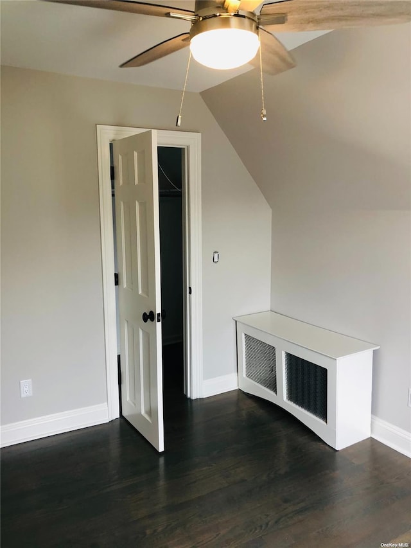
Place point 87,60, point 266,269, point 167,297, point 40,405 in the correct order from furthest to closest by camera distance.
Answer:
1. point 167,297
2. point 266,269
3. point 40,405
4. point 87,60

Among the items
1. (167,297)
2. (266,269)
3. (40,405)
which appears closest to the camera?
(40,405)

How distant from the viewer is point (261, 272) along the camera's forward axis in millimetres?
3787

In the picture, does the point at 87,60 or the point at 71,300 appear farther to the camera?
the point at 71,300

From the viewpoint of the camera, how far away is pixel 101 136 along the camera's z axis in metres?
2.92

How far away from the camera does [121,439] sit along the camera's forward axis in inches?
116

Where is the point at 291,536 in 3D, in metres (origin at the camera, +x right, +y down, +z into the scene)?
(0.42, 1.29, 2.08)

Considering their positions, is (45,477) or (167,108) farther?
(167,108)

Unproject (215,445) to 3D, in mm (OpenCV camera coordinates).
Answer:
(68, 1164, 2877)

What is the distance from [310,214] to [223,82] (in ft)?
3.86

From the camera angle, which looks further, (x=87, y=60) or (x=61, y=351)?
(x=61, y=351)

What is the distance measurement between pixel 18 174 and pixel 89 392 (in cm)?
160

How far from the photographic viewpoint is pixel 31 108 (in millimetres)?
2686

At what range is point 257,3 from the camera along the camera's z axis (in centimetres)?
127

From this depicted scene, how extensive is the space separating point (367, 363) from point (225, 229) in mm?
1505

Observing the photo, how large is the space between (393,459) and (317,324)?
107 centimetres

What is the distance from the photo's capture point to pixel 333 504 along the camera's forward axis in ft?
7.51

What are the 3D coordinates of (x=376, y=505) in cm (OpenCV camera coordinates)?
(92, 124, 228)

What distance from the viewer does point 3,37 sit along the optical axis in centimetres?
213

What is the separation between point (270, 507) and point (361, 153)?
2.07m

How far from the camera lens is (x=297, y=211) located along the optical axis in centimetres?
344

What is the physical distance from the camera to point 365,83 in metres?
2.14

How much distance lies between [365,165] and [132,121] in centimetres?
163
